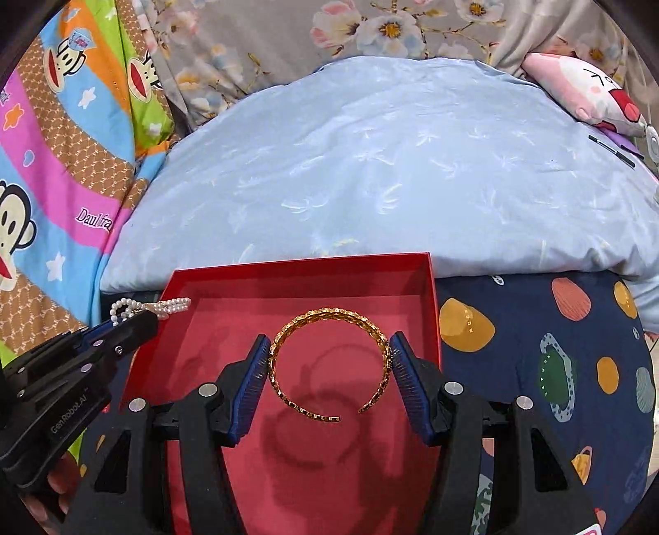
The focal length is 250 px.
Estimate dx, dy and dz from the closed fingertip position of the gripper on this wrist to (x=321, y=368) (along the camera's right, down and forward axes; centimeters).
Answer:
(-0.8, 3.1, 5.2)

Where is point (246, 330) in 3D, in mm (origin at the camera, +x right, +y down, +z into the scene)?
(-76, 48, 218)

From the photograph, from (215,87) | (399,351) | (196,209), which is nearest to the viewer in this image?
(399,351)

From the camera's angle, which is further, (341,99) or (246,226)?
(341,99)

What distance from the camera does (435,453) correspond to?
123 millimetres

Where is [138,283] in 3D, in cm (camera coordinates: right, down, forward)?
(-25.7, 0.9, 27.1)

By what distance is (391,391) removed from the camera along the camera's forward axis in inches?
6.21

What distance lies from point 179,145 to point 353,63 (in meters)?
0.604

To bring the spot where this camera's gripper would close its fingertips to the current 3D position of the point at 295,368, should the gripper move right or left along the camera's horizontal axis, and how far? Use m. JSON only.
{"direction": "left", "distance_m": 0.028}

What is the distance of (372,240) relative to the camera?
0.202m

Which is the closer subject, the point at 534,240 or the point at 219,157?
the point at 534,240

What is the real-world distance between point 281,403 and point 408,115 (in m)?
0.449

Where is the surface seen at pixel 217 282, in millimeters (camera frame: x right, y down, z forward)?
(-106, 5, 222)

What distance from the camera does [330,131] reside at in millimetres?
364

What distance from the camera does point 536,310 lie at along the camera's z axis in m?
0.153

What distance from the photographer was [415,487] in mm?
113

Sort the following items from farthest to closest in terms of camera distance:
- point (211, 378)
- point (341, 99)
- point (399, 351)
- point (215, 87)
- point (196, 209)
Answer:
point (215, 87) > point (341, 99) > point (196, 209) > point (211, 378) > point (399, 351)

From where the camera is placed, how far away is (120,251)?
32.7 centimetres

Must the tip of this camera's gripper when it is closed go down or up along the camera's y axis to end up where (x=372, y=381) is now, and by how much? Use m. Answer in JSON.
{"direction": "down", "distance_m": 0.036}

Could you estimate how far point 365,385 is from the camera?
165mm

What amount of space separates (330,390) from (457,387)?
114mm

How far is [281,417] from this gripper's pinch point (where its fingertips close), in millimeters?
83

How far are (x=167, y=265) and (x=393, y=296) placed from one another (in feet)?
0.833

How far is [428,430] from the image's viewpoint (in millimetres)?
62

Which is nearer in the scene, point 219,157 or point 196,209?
point 196,209

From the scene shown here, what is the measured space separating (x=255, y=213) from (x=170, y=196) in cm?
24.4

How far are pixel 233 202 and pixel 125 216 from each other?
0.313 meters
